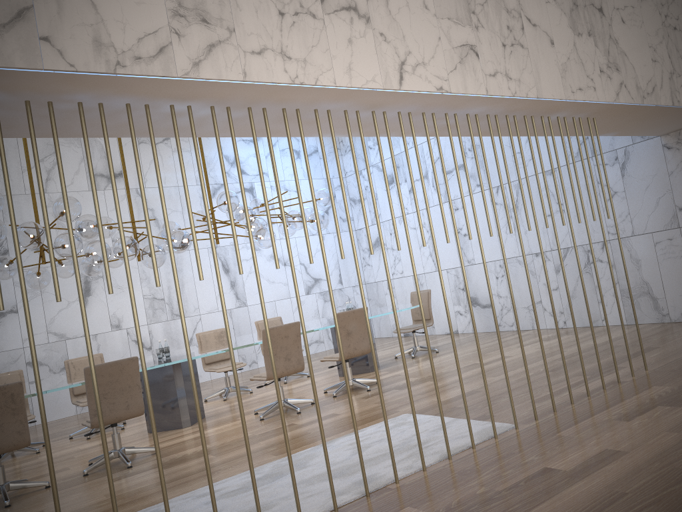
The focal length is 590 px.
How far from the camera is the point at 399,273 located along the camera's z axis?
1252 cm

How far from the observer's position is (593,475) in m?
3.32

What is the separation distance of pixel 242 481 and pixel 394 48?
3242 mm

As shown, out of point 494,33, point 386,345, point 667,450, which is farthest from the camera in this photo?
point 386,345

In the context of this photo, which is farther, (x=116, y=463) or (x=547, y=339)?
(x=547, y=339)

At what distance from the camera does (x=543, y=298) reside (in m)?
9.66

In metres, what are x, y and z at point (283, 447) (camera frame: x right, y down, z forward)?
(-0.51, 1.68, 5.20)

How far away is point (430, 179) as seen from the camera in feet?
37.5

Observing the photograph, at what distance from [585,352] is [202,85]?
570cm

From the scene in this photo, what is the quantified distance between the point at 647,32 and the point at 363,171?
759 cm

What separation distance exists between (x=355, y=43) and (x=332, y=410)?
4.01 meters

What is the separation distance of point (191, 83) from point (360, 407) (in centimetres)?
415

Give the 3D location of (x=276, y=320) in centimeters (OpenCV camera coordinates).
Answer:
(-107, 105, 969)

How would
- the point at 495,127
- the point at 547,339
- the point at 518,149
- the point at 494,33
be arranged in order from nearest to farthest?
the point at 494,33 < the point at 495,127 < the point at 547,339 < the point at 518,149

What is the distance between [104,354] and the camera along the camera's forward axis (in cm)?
1015

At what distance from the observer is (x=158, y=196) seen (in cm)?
1109

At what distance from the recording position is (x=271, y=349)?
11.1 feet

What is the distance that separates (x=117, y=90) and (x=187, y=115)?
24.1 inches

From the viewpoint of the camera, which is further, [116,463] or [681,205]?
[681,205]

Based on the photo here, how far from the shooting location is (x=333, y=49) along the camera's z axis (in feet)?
11.9

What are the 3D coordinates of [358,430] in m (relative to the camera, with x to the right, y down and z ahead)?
(0.16, 1.55, 5.26)

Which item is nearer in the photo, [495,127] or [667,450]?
[667,450]

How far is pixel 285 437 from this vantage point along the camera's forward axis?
11.0ft
